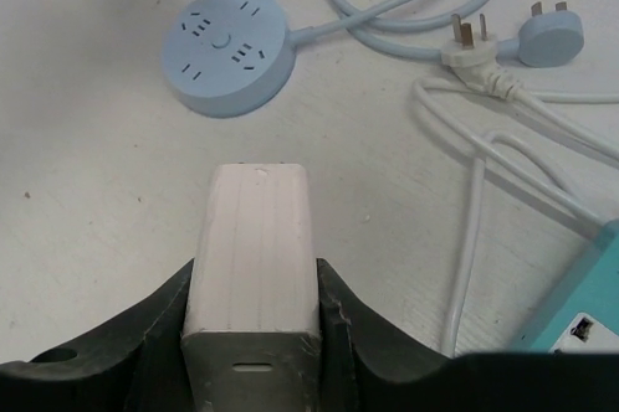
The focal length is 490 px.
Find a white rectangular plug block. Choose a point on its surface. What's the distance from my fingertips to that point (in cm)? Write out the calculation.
Where the fingertips would meet: pixel (260, 270), depth ≈ 14.9 cm
White rectangular plug block: pixel (252, 271), depth ≈ 10.8 cm
Ahead = object depth - fingertip depth = 10.8 - 14.9 = -4.1 cm
Right of the fingertips ≈ 0.0 cm
Down from the fingertips ≈ -0.4 cm
Straight-line distance = √(ahead² + right² + down²) = √((-4.1)² + 0.0² + (-0.4)²) = 4.1 cm
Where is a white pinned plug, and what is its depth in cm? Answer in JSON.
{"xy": [474, 65], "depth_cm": 30.0}
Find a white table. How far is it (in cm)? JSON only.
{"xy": [46, 159], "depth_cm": 40.8}
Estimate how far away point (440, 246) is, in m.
0.30
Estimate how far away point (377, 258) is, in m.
0.31
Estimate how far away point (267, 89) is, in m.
0.36
